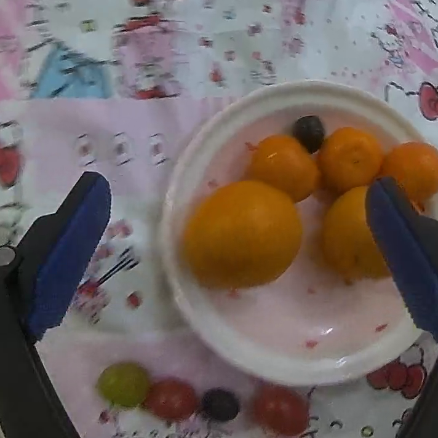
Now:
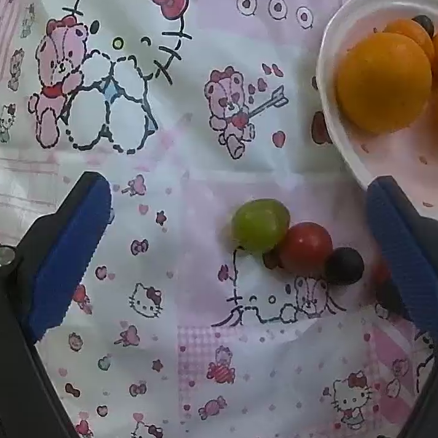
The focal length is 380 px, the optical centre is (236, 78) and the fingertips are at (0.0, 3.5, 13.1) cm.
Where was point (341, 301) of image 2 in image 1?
[224, 429]
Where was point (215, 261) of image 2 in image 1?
[94, 409]
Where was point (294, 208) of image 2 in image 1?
[158, 365]
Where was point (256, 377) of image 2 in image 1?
out of view
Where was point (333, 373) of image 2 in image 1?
out of view
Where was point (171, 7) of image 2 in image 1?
[5, 173]
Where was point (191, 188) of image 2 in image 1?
[59, 352]
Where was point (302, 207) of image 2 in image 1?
[168, 360]
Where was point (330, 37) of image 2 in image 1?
[183, 179]
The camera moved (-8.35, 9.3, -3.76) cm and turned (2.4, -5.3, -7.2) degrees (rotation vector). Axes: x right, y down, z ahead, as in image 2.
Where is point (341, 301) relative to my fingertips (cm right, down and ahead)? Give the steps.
Same point in image 1: (224, 429)
Lens distortion: too large to triangulate
Estimated depth: about 19.1 cm
Right of the camera: about 6.2 cm
Down from the camera: about 13.2 cm
From the fingertips = (right, down, depth) - fingertips = (6.2, 13.2, 19.1) - (0.0, 3.5, 13.1) = (6.2, 9.7, 6.0) cm
Between the fingers? no
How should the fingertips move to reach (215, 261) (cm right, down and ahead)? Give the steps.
Same point in image 1: (94, 409)
Lens distortion: too large to triangulate
Estimated depth: about 18.5 cm
Right of the camera: about -1.2 cm
Down from the camera: about 9.7 cm
From the fingertips = (right, down, depth) - fingertips = (-1.2, 9.7, 18.5) - (0.0, 3.5, 13.1) = (-1.2, 6.2, 5.4) cm
Between the fingers? no
